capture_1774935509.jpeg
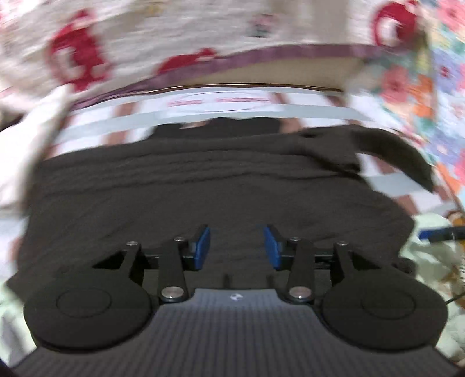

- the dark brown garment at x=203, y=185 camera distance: 365 mm
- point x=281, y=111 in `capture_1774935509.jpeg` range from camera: 537 mm
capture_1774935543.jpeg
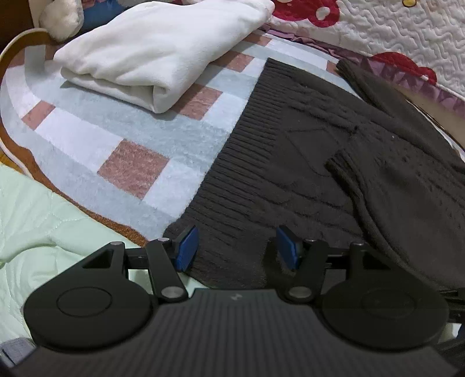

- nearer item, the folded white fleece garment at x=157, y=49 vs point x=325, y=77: The folded white fleece garment at x=157, y=49
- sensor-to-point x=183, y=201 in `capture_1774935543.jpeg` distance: 207 mm
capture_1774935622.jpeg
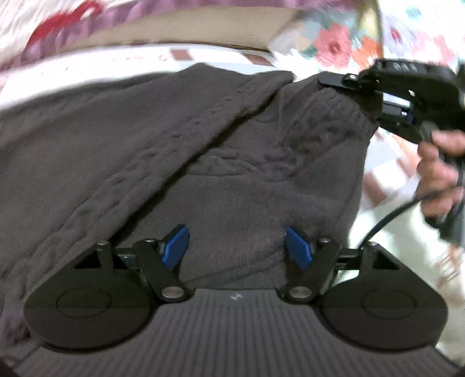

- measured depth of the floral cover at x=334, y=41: 528 mm
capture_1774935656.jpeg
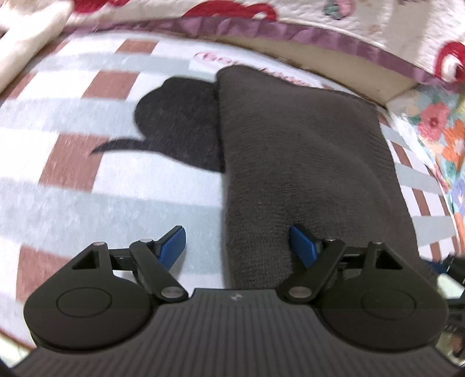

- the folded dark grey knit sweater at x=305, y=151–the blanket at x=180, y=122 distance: 149 mm
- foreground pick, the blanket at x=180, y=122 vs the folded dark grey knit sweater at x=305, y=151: The folded dark grey knit sweater
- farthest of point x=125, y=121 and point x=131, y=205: Point x=125, y=121
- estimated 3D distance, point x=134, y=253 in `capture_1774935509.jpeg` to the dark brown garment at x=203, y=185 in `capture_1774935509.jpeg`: 280 mm
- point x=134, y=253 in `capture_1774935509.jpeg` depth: 85 mm
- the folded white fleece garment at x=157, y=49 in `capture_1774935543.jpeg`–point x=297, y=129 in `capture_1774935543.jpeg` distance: 204 mm
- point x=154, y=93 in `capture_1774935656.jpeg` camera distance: 260 mm
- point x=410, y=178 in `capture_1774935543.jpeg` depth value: 227 mm
